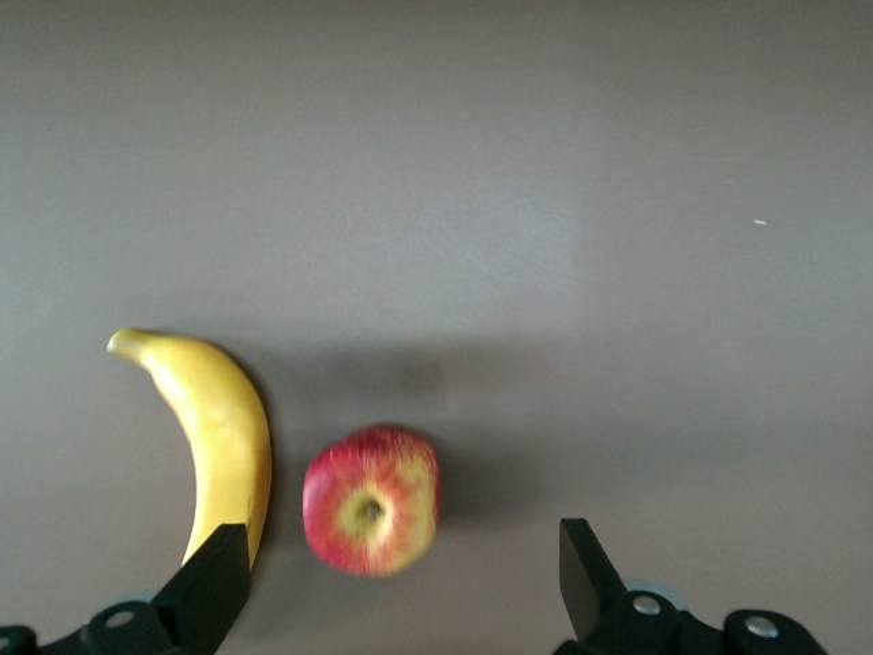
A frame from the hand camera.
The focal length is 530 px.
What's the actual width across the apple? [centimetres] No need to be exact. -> 7 cm or so.
